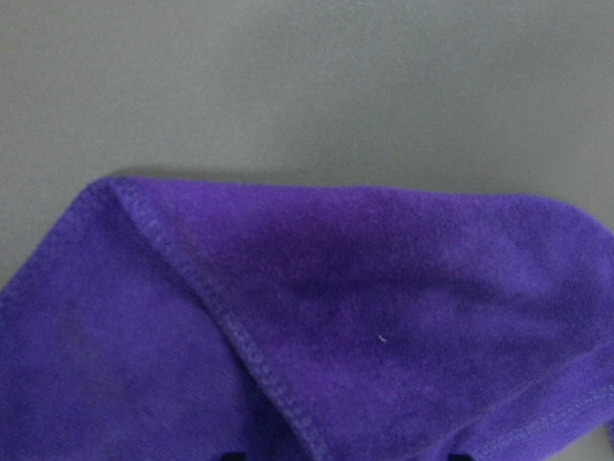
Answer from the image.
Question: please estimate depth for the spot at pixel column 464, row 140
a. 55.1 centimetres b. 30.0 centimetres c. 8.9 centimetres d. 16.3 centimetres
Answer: d. 16.3 centimetres

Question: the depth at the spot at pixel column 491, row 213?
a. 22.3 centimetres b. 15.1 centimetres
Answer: b. 15.1 centimetres

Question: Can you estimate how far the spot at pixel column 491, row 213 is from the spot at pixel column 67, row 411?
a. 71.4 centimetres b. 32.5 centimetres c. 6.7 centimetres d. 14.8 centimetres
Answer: d. 14.8 centimetres

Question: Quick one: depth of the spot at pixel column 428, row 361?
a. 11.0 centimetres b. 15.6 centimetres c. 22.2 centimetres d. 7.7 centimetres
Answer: b. 15.6 centimetres

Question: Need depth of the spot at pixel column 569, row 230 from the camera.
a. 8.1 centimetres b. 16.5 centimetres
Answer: b. 16.5 centimetres

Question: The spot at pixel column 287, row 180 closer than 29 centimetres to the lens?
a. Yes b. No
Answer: a. Yes

